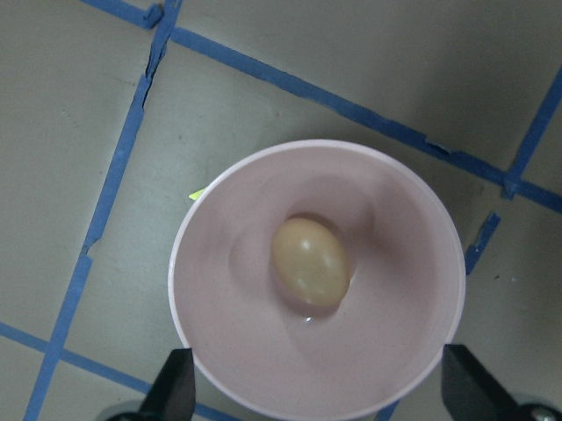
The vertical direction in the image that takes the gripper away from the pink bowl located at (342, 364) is up.
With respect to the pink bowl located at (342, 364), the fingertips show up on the left side of the frame.
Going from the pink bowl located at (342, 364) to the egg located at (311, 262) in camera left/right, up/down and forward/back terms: 2.0 centimetres left, 6.2 centimetres up and 1.2 centimetres back.
